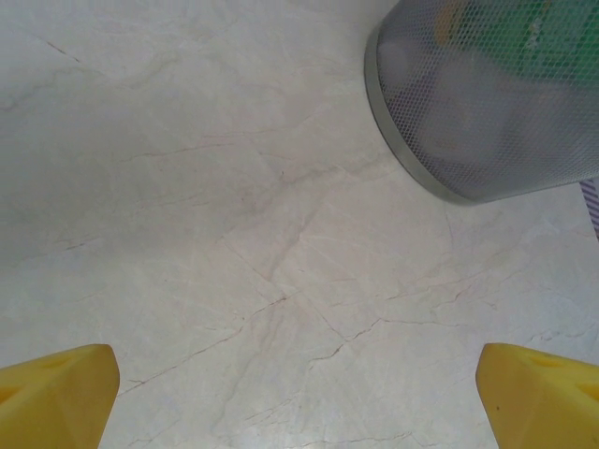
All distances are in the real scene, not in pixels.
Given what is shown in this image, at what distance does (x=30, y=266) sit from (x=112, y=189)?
56 millimetres

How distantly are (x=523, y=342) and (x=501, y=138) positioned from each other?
216 mm

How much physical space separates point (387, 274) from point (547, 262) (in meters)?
0.246

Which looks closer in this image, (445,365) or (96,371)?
(96,371)

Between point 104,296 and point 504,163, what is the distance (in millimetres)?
287

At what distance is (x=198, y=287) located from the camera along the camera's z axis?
0.713 ft

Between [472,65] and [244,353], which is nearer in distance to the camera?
[244,353]

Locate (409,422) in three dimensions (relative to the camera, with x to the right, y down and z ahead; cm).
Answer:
(8.5, 14.6, 27.0)

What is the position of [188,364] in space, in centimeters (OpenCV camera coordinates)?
(-5.9, 7.8, 20.5)

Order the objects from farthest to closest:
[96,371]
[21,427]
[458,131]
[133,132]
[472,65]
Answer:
[458,131] > [472,65] > [133,132] > [96,371] > [21,427]

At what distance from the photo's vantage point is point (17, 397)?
0.065m

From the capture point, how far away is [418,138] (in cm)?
30.1

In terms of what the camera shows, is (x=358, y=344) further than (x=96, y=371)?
Yes

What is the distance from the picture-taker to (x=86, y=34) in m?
0.217

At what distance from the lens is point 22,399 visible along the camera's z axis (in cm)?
6.3

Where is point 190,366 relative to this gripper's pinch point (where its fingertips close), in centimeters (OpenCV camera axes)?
(-5.9, 4.4, 11.3)

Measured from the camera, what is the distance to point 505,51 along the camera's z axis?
0.738ft

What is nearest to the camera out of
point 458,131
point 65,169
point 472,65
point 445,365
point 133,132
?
point 65,169

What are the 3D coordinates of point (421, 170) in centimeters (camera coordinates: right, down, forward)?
(11.1, -4.8, 31.9)

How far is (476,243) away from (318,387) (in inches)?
8.54

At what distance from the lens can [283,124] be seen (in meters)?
0.272

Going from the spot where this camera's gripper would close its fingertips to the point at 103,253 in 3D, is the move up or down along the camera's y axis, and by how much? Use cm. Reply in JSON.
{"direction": "up", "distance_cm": 2.0}

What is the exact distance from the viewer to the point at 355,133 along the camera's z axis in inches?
12.09

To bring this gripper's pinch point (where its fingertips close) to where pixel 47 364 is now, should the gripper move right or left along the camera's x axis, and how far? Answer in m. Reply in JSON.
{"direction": "left", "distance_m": 0.054}

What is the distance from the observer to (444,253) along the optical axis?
1.077 feet

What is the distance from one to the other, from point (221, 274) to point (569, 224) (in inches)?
17.88

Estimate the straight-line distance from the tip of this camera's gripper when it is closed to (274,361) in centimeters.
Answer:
14.7
